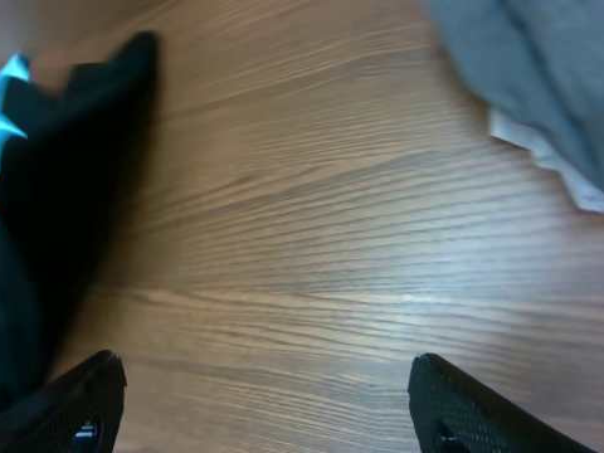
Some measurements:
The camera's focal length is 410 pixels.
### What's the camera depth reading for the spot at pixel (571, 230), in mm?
The scene depth at the spot at pixel (571, 230) is 307mm.

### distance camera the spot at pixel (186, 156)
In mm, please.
The scene depth at the spot at pixel (186, 156) is 457mm.

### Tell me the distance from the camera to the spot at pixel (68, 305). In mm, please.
In this image, the depth of the spot at pixel (68, 305) is roughly 496mm.

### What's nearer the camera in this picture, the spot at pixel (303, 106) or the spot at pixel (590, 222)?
Comparing how far the spot at pixel (303, 106) and the spot at pixel (590, 222) are from the camera, the nearer is the spot at pixel (590, 222).

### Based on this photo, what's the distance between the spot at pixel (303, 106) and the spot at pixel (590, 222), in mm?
The segment joining the spot at pixel (303, 106) and the spot at pixel (590, 222) has a length of 255mm.

